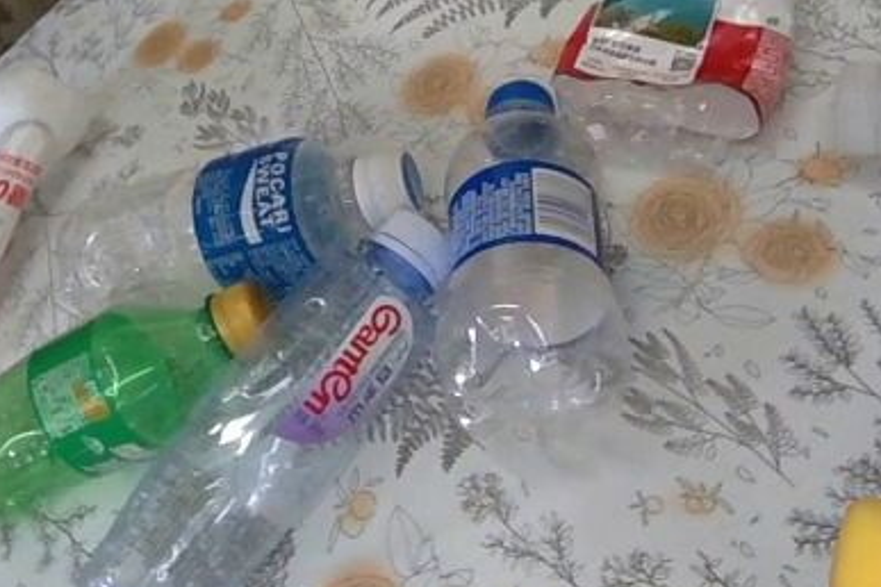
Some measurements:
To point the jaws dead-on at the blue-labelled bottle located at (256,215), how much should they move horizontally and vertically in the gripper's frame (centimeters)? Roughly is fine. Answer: The gripper should go 5 cm left and 8 cm down.
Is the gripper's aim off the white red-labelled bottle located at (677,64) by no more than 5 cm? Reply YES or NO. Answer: NO.
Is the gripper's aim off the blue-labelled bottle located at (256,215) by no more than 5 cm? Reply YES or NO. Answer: NO.
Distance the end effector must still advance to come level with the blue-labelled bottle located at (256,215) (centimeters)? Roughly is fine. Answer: I'd say 26 cm.
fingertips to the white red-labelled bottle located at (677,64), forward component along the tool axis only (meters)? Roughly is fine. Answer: About 0.27 m.
